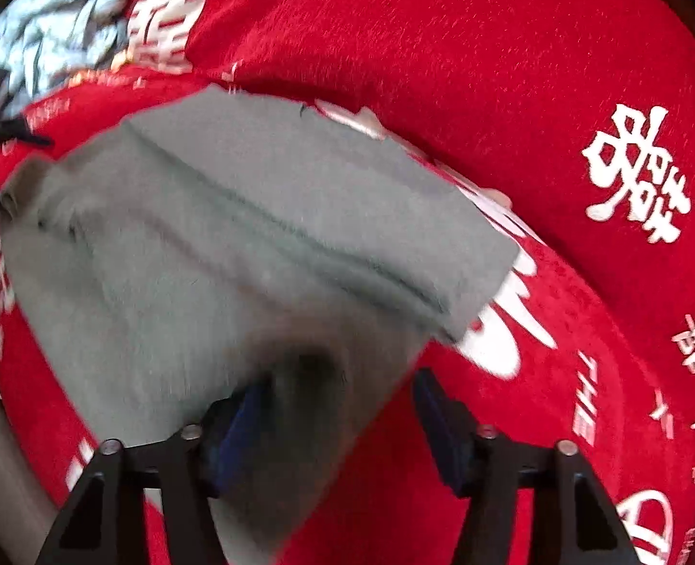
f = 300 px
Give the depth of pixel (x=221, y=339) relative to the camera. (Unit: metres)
Roughly 0.119 m.
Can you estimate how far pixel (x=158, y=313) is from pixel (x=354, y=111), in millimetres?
~367 mm
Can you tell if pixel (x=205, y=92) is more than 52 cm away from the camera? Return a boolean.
False
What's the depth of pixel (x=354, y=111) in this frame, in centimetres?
36.5 cm or so.
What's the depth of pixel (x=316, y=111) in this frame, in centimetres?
Approximately 37.5 cm.
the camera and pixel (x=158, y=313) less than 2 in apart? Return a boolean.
False
